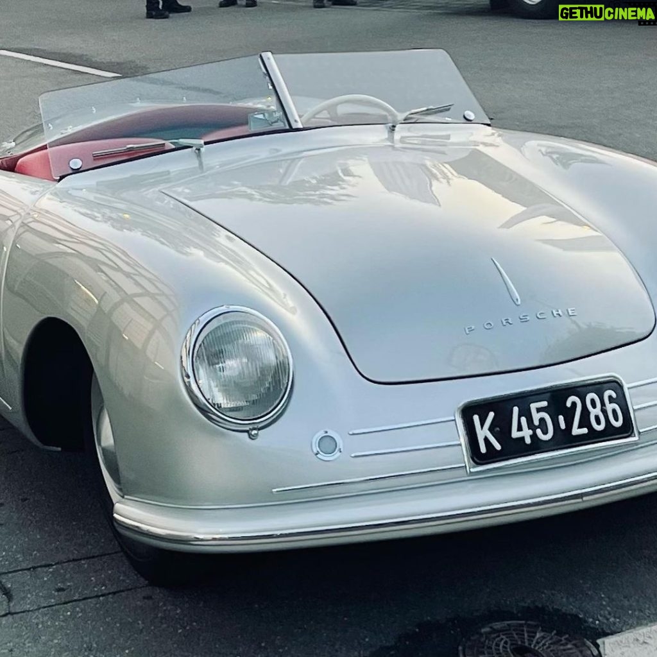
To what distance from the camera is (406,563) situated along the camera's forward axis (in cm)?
285

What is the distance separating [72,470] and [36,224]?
82 centimetres

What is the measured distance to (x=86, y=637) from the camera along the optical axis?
8.65 feet

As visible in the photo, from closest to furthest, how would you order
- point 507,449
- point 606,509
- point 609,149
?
point 507,449 → point 606,509 → point 609,149

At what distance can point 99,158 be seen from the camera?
3523 millimetres

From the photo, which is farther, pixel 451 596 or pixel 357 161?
pixel 357 161

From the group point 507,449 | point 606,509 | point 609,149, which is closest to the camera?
point 507,449

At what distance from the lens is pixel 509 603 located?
2654 mm

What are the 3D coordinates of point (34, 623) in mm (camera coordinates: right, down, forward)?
(-686, 688, 2703)

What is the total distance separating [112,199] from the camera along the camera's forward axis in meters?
3.11

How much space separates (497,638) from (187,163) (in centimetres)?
169

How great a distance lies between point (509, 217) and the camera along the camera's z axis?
9.61 ft

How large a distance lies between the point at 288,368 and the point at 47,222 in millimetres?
991

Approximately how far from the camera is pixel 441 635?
2.55 meters

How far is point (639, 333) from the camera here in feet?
8.67

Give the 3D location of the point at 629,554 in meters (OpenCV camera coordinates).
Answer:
(0.74, 0.55, 2.84)

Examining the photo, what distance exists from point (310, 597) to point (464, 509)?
58 cm

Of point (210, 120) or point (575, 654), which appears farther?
point (210, 120)

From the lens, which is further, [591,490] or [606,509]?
[606,509]

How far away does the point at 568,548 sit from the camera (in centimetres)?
288

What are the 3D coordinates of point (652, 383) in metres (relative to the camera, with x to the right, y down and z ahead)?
(0.71, 0.12, 2.54)

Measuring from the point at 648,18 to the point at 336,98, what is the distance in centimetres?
1009

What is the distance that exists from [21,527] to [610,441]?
164cm
